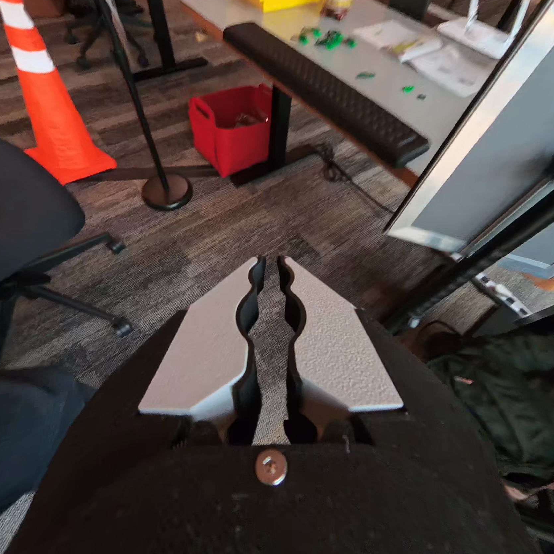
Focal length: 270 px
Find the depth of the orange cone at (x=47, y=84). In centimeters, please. 108.2 cm or so.
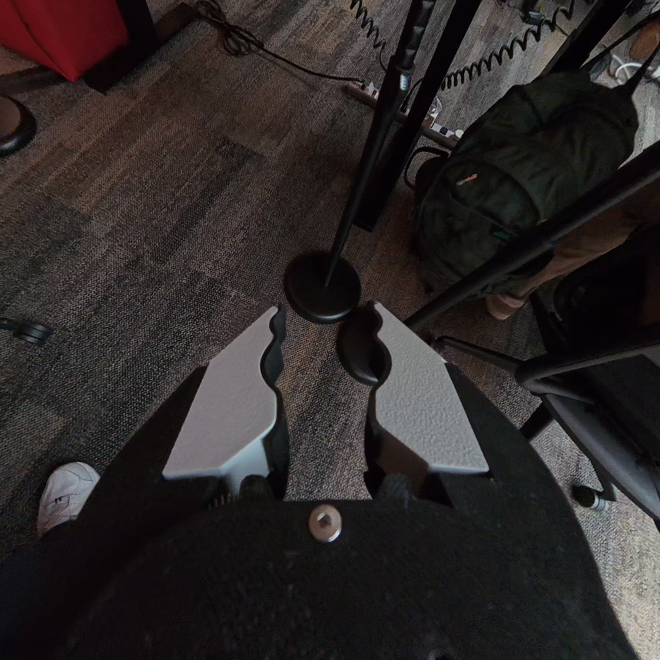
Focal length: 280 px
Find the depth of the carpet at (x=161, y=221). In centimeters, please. 87.6 cm or so.
